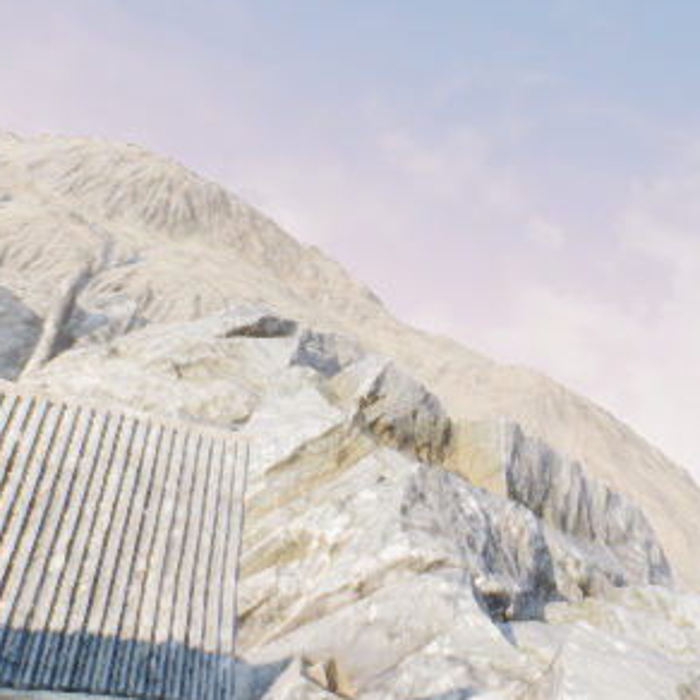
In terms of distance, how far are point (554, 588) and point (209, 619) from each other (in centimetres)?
2187

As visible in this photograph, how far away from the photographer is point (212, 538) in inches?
438

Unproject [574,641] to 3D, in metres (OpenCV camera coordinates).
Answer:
(4.89, 6.03, 16.92)

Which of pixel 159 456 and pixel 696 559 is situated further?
pixel 696 559

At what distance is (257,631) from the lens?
2386 centimetres

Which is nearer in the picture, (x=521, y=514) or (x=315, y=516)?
(x=315, y=516)

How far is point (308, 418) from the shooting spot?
113ft

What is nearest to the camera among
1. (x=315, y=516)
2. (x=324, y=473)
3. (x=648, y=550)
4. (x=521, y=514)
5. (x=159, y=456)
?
(x=159, y=456)

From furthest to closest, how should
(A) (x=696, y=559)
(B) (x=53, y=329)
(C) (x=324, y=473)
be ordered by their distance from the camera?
(A) (x=696, y=559) > (B) (x=53, y=329) > (C) (x=324, y=473)

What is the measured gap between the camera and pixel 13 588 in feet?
32.0

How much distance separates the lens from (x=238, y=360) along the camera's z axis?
4320 centimetres

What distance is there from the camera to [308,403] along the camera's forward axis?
115 ft

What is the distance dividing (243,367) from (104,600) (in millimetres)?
32715

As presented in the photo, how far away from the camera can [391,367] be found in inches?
1407

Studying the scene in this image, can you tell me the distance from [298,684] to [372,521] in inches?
256

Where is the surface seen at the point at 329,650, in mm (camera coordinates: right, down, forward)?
(-248, 7217, 20844)

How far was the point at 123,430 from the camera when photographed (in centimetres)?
1179

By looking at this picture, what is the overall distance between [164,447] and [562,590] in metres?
21.7

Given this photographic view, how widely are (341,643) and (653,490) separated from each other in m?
63.1

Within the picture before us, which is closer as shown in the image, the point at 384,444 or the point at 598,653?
the point at 598,653

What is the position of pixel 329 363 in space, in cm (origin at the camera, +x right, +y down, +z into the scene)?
(-87, 47, 4947)

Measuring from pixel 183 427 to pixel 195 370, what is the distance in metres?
30.7

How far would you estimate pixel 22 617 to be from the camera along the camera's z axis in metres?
9.56
